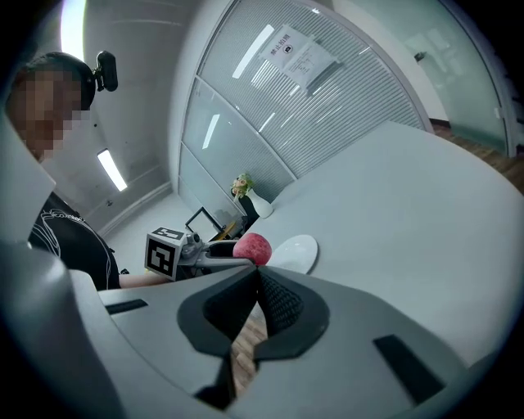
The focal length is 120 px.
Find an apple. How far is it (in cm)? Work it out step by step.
Location: (254, 248)
Edges: (237, 242), (271, 254)
Size in pixels = sqrt((271 - 237)**2 + (254 - 242)**2) = 36 px
True size ~ 6.6 cm
Distance = focal length * true size / size in pixels = 120 * 6.6 / 36 = 22.0 cm
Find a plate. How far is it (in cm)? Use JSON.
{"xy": [295, 253], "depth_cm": 29.0}
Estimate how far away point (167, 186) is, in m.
3.40
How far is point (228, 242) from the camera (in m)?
0.27
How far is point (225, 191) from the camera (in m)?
1.96
